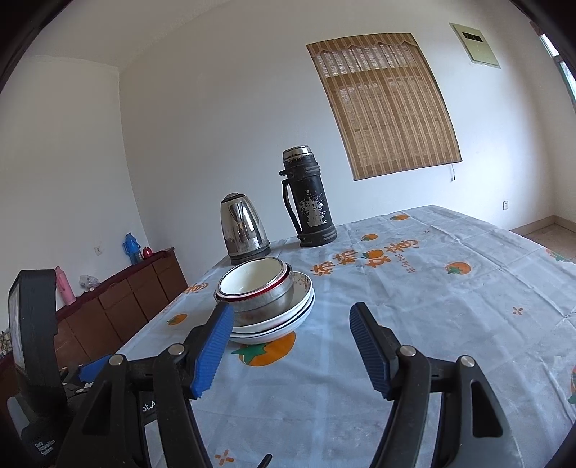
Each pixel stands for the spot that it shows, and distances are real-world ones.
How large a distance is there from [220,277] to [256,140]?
164.7 centimetres

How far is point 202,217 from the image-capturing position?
7.384 ft

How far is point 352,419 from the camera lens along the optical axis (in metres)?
0.15

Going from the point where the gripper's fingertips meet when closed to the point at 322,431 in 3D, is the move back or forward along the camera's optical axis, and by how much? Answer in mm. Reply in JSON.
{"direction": "forward", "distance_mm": 20}

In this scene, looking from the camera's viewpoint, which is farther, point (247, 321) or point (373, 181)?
point (373, 181)

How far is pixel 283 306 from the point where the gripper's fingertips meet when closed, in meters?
0.18

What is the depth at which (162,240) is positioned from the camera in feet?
8.10

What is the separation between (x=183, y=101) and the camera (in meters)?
1.89

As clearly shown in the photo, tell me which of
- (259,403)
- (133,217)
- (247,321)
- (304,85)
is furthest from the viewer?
(133,217)

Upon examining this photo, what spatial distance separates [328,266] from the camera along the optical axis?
53.4 cm

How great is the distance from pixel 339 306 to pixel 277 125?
1.94 meters

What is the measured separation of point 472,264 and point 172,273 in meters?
2.69

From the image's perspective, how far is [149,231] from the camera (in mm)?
2473

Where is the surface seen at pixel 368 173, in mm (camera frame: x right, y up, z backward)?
(720, 683, -1859)

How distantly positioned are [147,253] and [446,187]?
10.841 ft

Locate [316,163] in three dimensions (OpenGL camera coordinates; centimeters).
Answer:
(8.7, 27.7, -69.2)

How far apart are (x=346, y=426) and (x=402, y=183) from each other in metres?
2.06

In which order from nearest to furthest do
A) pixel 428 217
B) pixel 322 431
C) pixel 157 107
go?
pixel 322 431 → pixel 428 217 → pixel 157 107

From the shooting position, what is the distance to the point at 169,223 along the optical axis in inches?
93.12

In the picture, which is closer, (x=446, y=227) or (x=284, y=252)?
(x=446, y=227)

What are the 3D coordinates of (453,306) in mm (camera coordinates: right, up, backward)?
(234, -84, -245)

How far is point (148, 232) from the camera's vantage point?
2.48 m

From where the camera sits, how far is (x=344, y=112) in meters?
1.73

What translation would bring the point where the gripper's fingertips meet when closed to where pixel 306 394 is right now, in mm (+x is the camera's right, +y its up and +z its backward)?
(17, -122, -71)

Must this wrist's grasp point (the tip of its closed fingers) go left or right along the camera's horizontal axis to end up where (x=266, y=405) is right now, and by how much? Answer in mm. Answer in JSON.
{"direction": "left", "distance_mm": 27}

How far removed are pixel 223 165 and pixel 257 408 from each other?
2190 millimetres

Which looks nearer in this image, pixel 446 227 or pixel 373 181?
pixel 446 227
